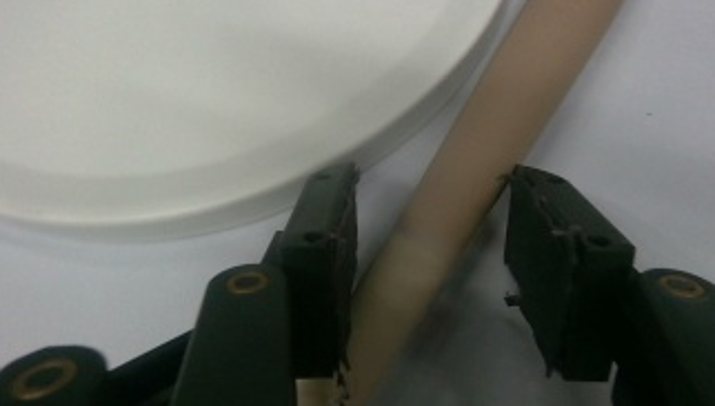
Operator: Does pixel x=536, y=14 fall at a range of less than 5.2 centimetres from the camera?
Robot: No
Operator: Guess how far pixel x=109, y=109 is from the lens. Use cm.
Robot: 12.7
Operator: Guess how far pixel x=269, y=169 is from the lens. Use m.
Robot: 0.115
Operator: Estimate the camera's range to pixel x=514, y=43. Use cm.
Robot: 10.9
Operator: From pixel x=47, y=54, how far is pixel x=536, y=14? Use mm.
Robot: 131
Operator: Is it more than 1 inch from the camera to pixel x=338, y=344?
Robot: Yes
